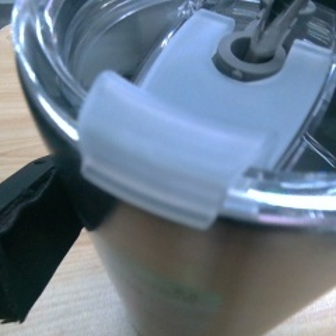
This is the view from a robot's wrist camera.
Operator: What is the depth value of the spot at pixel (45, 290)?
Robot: 18.7 centimeters
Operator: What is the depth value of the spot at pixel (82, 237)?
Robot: 20.7 centimeters
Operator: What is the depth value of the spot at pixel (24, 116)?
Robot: 27.5 centimeters
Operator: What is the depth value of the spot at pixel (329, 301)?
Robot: 17.5 centimeters
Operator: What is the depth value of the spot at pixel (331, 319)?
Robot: 16.9 centimeters
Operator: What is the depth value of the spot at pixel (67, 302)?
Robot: 18.2 centimeters
